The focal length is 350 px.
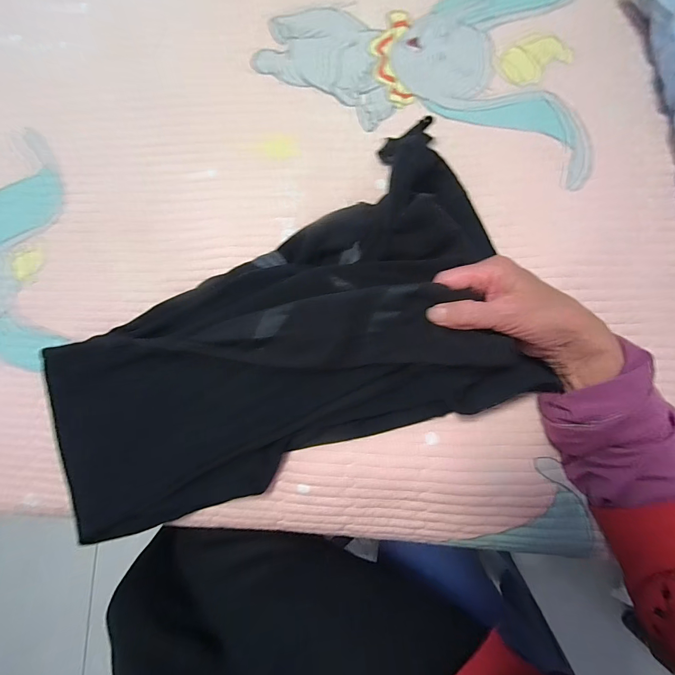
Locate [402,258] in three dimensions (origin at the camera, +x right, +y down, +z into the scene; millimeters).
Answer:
(60, -73, 319)

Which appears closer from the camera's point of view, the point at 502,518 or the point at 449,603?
the point at 502,518

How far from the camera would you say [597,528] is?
29.6 cm

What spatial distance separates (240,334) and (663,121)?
0.438 m

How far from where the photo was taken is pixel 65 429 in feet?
1.124

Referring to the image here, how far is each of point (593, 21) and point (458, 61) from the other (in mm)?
136

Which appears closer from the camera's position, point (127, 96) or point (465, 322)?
point (465, 322)

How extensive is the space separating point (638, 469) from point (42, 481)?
20.68 inches

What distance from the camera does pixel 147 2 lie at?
0.397 metres

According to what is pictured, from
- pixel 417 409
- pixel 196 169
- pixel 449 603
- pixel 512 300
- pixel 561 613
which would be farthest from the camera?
pixel 561 613

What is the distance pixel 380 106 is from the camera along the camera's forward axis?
36.0cm

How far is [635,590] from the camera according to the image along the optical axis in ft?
0.872

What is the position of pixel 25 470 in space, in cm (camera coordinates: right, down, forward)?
(-31.3, 13.4, 35.0)

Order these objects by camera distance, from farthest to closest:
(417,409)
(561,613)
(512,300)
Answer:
1. (561,613)
2. (417,409)
3. (512,300)

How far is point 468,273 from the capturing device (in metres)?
0.266

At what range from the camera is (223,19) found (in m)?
0.380

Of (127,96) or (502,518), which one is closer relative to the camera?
(502,518)

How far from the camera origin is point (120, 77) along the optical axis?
0.392m

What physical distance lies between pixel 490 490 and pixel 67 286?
1.532 feet

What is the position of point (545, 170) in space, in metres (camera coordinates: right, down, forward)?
(0.201, -0.160, 0.335)

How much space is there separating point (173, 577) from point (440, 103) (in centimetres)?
57.2

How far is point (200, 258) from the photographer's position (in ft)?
1.169

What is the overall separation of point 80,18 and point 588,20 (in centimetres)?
55.9
